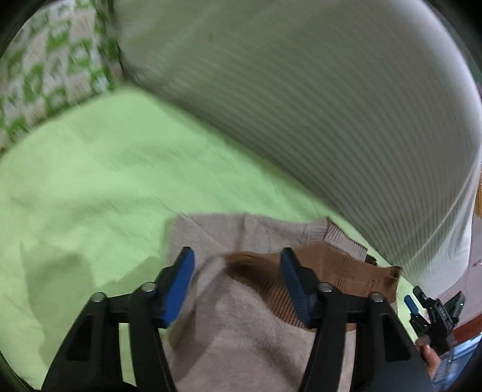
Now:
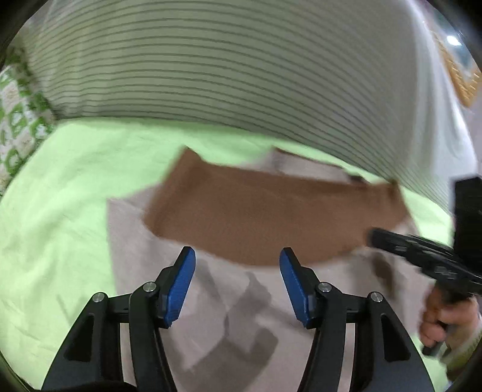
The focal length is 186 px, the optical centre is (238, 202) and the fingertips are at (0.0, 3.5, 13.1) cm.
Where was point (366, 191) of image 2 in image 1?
[375, 269]
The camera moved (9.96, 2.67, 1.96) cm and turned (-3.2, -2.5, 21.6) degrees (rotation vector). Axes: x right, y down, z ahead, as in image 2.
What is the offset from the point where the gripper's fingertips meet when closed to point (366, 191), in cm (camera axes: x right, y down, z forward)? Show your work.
Same point in image 1: (375, 269)
Lens distortion: too large to triangulate
Depth ≈ 23.9 cm
Right of the camera ≈ 19.9 cm
Down from the camera ≈ -1.7 cm
From the fingertips = (right, down, depth) - fingertips = (19.9, -1.7, 23.9) - (0.0, 3.5, 13.1) = (19.9, -5.2, 10.8) cm
If I closed now, would that point be between the fingertips? no
